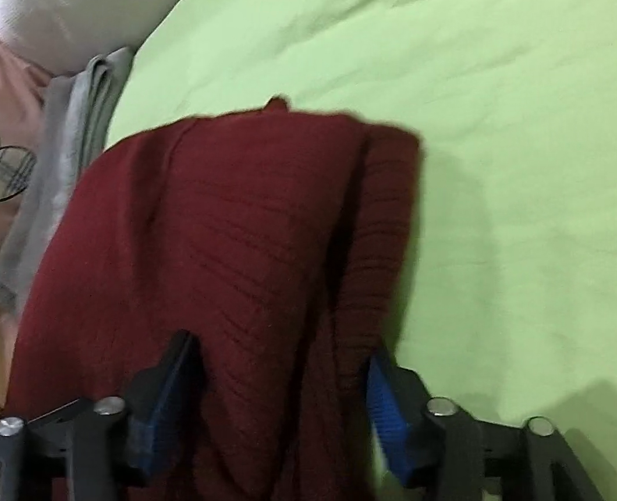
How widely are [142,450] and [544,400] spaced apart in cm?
10.7

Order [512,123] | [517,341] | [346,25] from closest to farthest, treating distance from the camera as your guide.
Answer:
[517,341], [512,123], [346,25]

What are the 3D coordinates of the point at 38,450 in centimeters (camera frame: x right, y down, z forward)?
(-6.4, 4.9, 5.7)

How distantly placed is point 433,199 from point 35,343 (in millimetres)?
190

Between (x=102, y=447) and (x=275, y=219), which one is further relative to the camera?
(x=275, y=219)

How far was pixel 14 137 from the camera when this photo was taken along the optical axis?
51.0 centimetres

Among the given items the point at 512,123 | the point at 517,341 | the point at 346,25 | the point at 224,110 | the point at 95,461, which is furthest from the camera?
the point at 224,110

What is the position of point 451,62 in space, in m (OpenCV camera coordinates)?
(0.070, -0.088, 0.143)

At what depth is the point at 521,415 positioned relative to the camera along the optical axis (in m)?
0.08

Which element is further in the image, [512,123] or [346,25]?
[346,25]

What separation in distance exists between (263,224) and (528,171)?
3.77 inches

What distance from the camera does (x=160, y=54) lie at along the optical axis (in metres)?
0.38

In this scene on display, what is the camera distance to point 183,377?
9.6 centimetres

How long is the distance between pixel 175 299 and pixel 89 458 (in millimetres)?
74

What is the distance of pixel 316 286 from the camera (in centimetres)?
11.4

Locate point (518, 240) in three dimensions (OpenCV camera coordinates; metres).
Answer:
(0.070, -0.003, 0.105)

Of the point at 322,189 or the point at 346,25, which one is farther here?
the point at 346,25

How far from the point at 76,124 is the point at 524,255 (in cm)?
56.4

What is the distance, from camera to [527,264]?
100 millimetres

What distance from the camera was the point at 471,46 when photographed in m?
0.14

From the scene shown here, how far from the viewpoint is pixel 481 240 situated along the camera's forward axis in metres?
0.11

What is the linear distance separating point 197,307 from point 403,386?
2.81 inches

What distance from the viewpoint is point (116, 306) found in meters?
0.14
